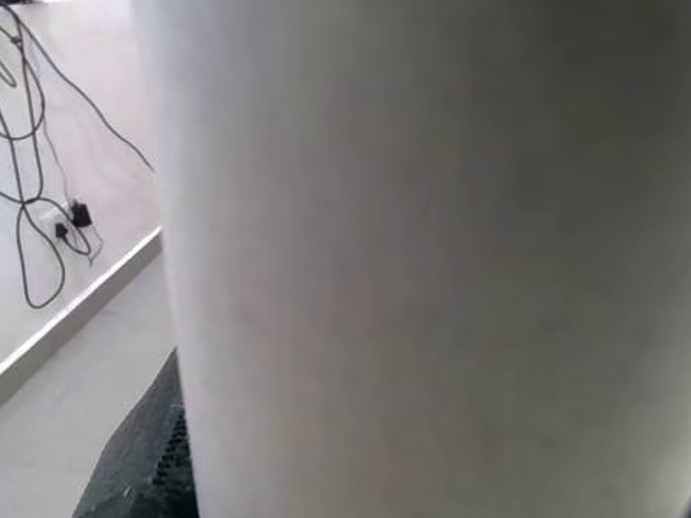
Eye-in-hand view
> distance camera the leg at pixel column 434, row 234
roughly 5.0 cm
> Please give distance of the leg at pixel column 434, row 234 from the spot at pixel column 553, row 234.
roughly 1.0 cm
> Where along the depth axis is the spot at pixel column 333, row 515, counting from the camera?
roughly 6.2 cm
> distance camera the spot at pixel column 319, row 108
roughly 4.7 cm
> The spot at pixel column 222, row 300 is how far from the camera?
roughly 5.7 cm
